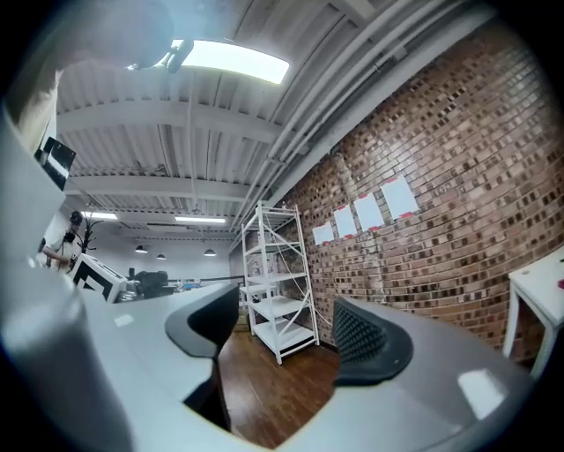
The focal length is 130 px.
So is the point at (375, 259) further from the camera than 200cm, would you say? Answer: No.
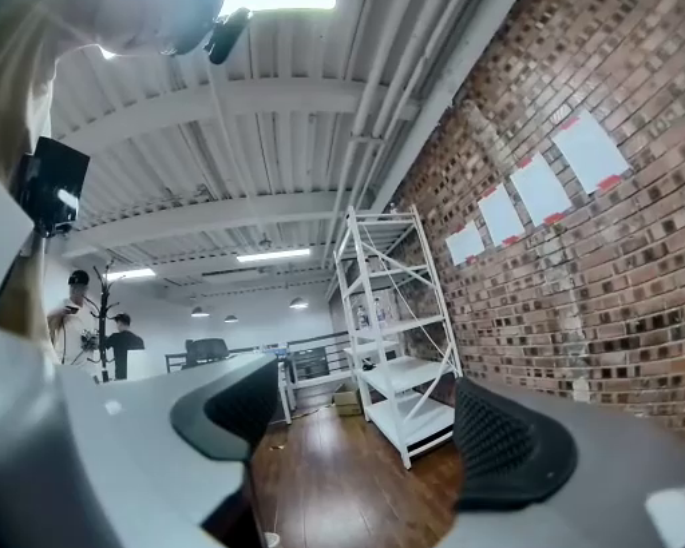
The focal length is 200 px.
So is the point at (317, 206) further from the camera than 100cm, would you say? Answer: Yes.
